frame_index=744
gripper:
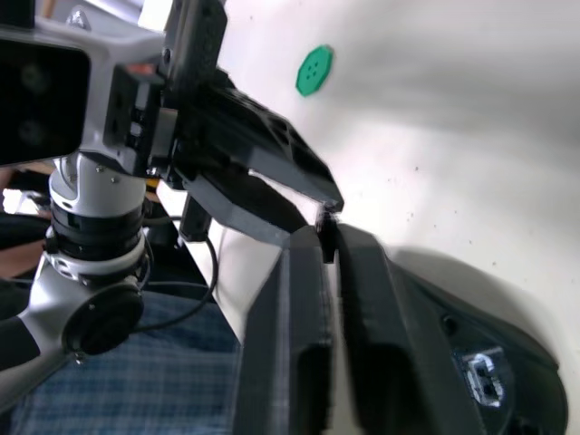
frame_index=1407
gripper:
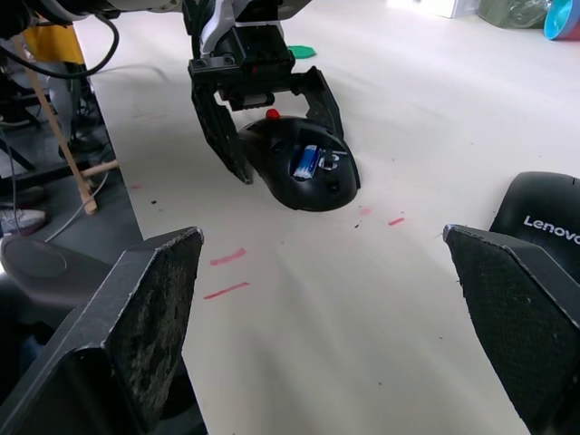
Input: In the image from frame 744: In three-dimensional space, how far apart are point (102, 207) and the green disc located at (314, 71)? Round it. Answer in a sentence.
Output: The real-world distance between point (102, 207) and the green disc located at (314, 71) is approximately 20 centimeters.
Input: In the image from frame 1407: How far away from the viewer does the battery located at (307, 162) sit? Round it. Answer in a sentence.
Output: The scene depth at the battery located at (307, 162) is 22 centimeters.
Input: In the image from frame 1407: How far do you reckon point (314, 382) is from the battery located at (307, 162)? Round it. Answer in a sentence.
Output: Between point (314, 382) and the battery located at (307, 162), the distance is 13 centimeters.
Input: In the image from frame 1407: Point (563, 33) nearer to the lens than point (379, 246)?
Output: No.
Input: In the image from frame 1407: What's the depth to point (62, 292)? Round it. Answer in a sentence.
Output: Relative to the camera, point (62, 292) sits at a depth of 35 centimeters.
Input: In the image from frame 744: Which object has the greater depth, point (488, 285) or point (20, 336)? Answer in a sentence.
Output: For point (488, 285) versus point (20, 336), the deeper object is point (20, 336).
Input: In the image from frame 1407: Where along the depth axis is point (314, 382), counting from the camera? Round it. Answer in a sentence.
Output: The range from the camera to point (314, 382) is 14 centimeters.
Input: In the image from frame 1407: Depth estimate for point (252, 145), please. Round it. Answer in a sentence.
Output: In camera coordinates, point (252, 145) has a depth of 24 centimeters.
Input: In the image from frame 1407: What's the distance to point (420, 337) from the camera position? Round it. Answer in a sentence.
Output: Relative to the camera, point (420, 337) sits at a depth of 15 centimeters.
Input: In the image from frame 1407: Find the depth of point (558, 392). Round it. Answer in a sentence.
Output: The distance between the lens and point (558, 392) is 6 centimeters.
